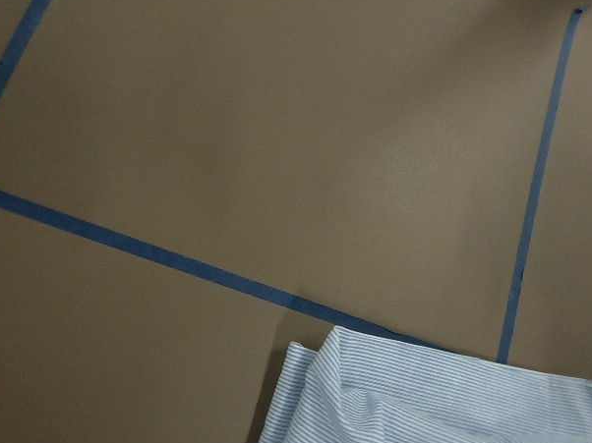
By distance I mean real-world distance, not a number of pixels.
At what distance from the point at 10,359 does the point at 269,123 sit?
22.2 centimetres

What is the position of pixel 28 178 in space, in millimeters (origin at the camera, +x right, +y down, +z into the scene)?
(-166, -27, 286)

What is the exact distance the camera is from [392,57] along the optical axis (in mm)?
368

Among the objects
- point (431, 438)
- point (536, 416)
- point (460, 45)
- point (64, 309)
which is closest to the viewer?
point (64, 309)

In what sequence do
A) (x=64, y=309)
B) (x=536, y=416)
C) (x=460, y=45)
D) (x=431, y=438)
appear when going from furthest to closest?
1. (x=460, y=45)
2. (x=536, y=416)
3. (x=431, y=438)
4. (x=64, y=309)

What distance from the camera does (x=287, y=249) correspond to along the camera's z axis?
32.1cm

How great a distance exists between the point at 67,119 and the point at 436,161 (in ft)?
0.88

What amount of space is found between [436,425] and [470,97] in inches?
10.27

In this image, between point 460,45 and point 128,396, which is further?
point 460,45

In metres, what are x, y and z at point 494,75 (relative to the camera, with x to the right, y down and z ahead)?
(0.171, -0.126, 0.392)

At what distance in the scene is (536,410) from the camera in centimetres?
34.8

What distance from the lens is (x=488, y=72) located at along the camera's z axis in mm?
391

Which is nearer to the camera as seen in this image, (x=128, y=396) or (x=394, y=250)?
(x=128, y=396)

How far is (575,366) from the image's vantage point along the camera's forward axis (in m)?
0.37

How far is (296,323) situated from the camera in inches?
12.40

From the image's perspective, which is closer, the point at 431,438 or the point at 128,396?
the point at 128,396

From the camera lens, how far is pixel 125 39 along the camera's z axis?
0.32 m

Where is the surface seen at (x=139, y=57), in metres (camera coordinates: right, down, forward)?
(-0.107, -0.112, 0.315)

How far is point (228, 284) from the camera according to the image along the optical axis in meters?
0.31

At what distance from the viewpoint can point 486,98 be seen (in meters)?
0.39

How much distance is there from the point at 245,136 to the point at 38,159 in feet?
0.43

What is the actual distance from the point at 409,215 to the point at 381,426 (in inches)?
6.05

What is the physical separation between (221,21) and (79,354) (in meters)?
0.25
